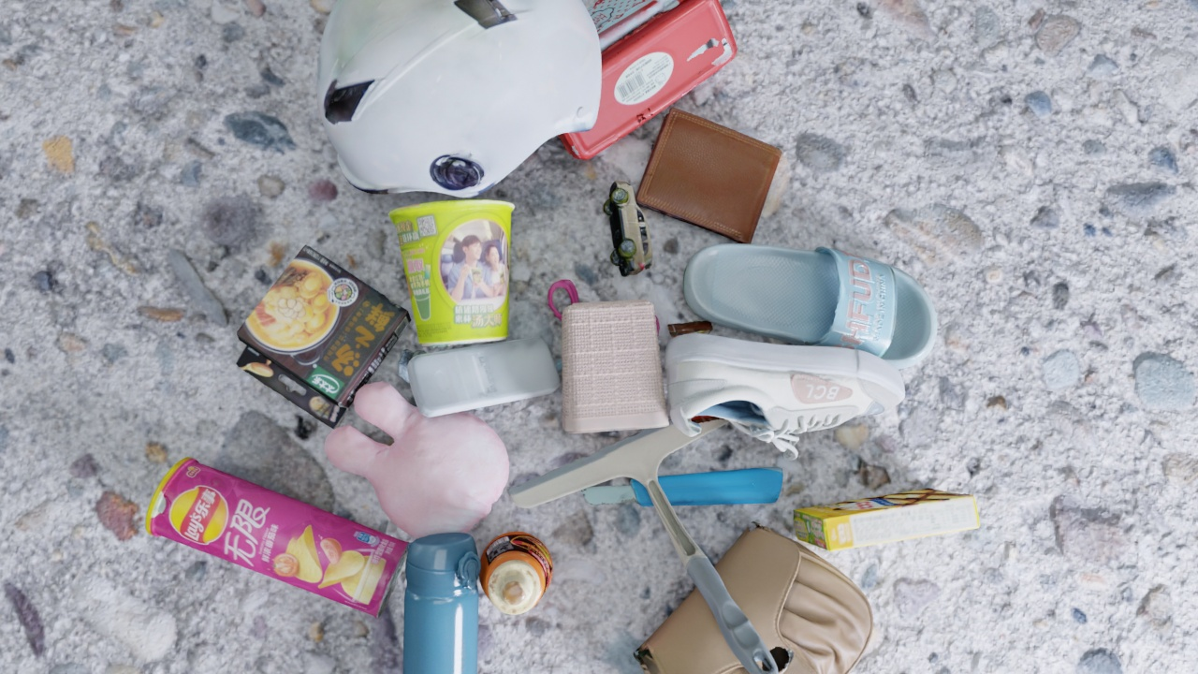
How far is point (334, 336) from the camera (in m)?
0.757
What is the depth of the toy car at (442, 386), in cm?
78.7
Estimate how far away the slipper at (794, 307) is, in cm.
80.7
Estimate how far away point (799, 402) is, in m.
0.718
